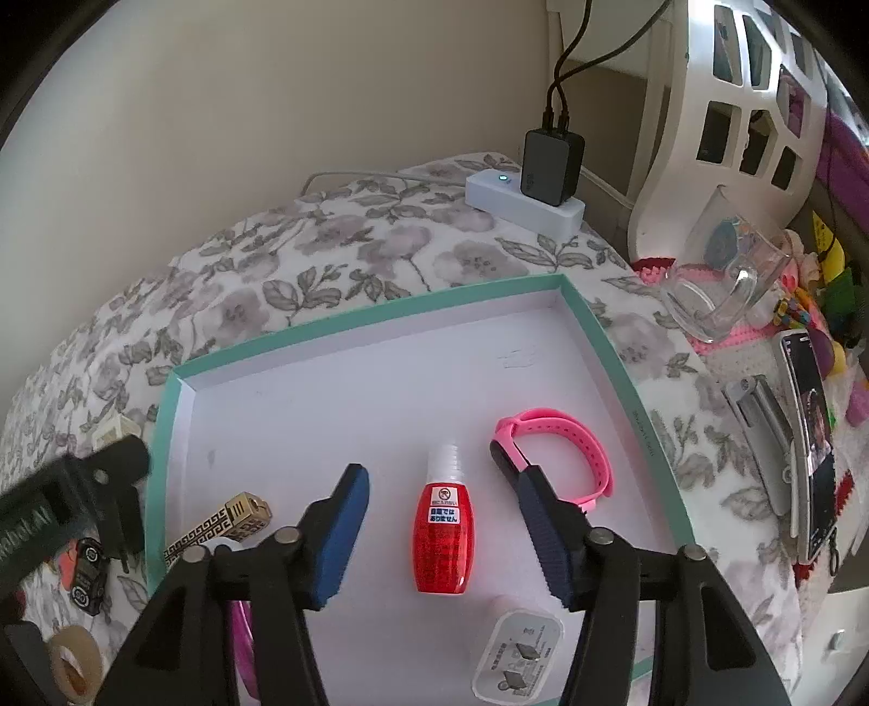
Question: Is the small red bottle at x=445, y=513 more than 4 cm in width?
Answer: no

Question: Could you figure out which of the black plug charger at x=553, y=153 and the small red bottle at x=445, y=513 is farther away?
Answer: the black plug charger

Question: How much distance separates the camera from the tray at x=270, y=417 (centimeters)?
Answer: approx. 19.6 cm

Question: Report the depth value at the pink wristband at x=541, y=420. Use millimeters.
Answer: approx. 165 mm

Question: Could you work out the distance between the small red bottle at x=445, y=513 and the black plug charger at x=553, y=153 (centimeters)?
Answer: approx. 26.9 cm

